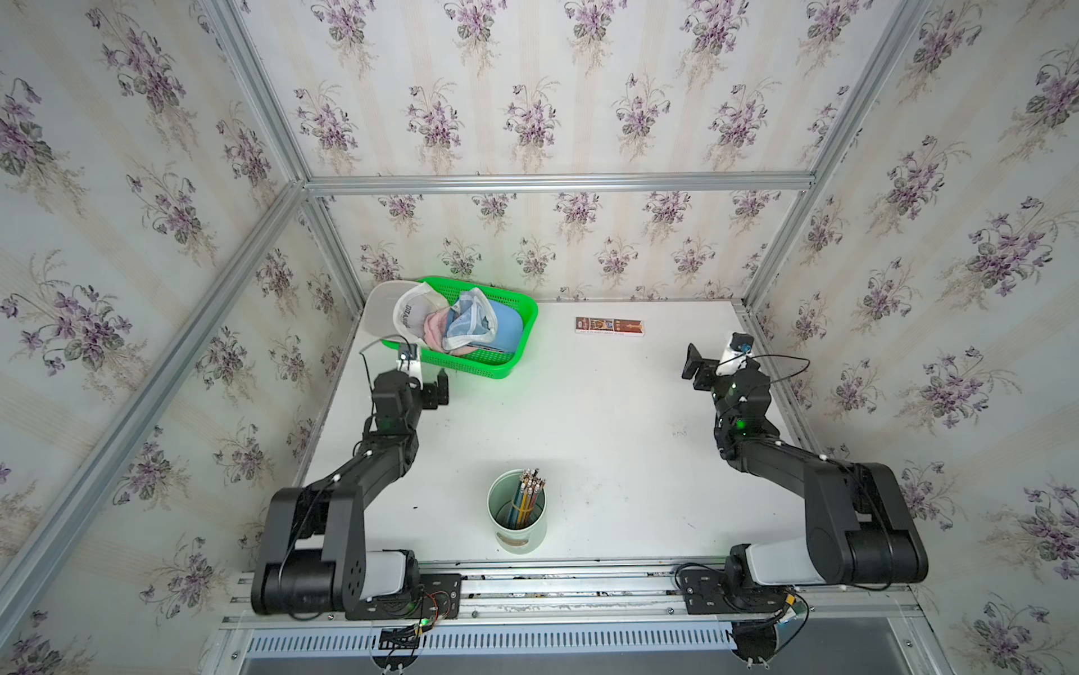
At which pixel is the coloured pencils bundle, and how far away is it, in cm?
(531, 485), 69.8 cm
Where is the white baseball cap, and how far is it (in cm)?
(395, 311), 105.8 cm
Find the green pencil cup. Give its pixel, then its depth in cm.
(520, 541), 73.1 cm
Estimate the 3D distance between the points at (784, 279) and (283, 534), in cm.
123.0
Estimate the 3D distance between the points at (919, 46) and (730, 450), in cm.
79.9
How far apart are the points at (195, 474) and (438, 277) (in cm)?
70.5
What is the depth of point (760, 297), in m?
1.234
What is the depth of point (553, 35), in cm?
78.1
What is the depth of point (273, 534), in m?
0.431
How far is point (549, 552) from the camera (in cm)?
79.8
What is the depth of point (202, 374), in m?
0.695
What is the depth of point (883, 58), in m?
0.772
